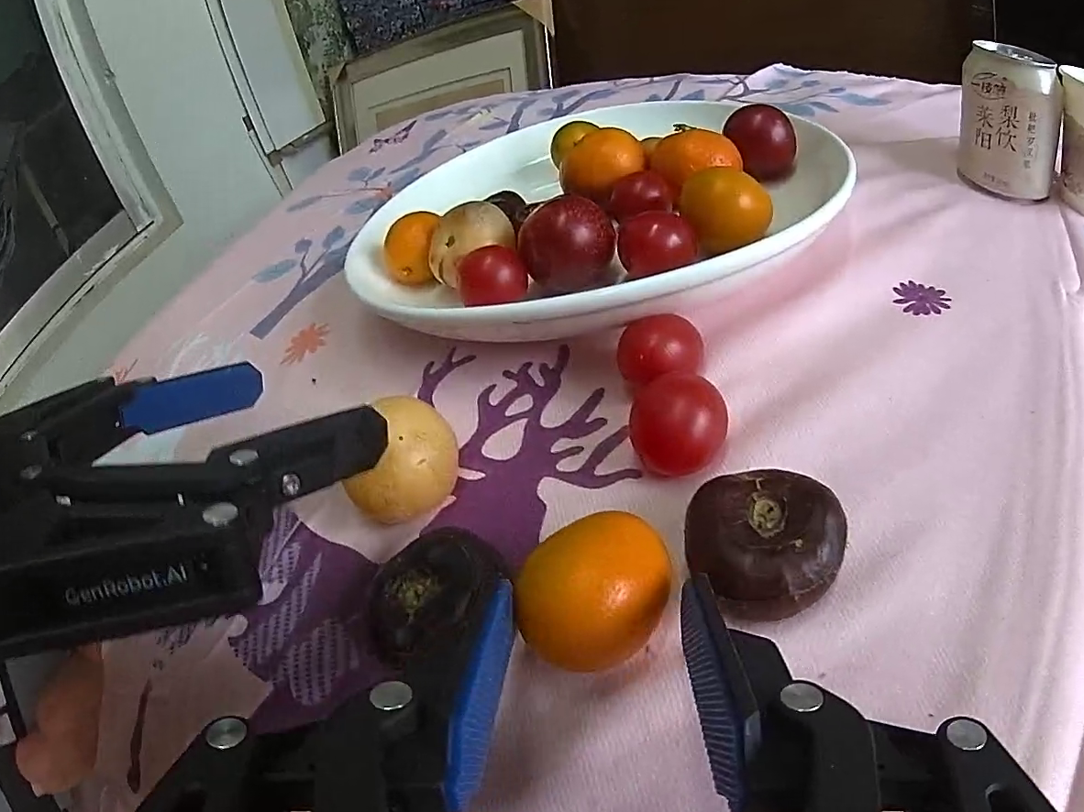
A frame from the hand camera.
For my lab report, what is the width of the orange in m? Return JSON. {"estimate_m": 0.038}
How far does the orange lie from the point of view of this shot in m? Return JSON. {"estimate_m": 0.114}
